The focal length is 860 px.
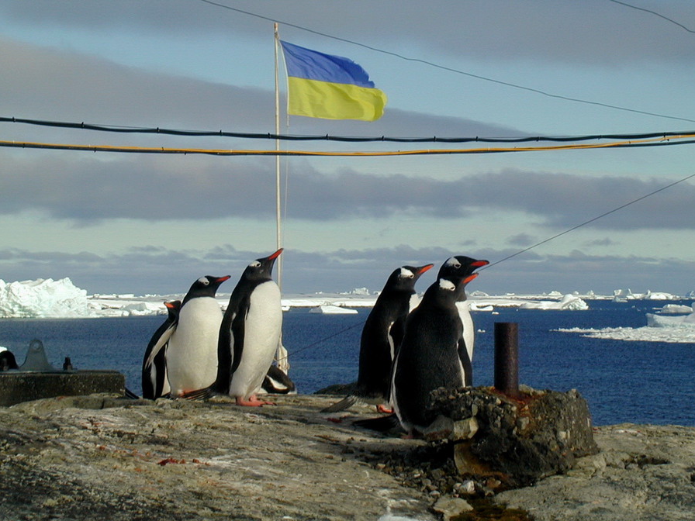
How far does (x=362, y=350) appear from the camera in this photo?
27.5ft

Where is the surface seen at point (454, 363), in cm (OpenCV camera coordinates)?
(85, 82, 679)

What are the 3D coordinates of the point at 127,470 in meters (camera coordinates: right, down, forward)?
(-1.29, 1.24, 5.02)

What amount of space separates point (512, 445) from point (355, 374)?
44.4 m

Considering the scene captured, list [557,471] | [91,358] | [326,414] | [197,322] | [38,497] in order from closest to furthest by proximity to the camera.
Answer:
[38,497], [557,471], [326,414], [197,322], [91,358]

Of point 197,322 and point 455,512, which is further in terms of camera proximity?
point 197,322

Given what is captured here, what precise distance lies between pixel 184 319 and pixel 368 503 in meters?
5.40

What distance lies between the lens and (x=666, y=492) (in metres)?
5.07

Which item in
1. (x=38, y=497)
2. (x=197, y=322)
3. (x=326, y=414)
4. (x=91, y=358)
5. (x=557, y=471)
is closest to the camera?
(x=38, y=497)

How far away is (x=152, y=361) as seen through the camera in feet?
33.6

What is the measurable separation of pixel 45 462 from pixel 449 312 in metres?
3.42

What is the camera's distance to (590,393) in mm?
42353

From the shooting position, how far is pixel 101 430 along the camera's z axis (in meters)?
6.21

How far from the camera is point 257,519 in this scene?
4.34 m

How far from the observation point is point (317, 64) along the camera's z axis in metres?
12.7

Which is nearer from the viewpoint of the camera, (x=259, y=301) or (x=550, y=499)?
(x=550, y=499)

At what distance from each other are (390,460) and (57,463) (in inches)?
85.1

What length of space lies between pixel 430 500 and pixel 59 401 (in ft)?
16.3

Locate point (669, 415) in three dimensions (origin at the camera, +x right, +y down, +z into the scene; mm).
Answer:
(12914, 6216, 34320)

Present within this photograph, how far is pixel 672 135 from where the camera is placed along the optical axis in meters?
8.56

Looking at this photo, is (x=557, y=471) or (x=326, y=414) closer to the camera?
(x=557, y=471)

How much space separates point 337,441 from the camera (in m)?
6.51

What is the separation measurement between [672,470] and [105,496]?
355 centimetres
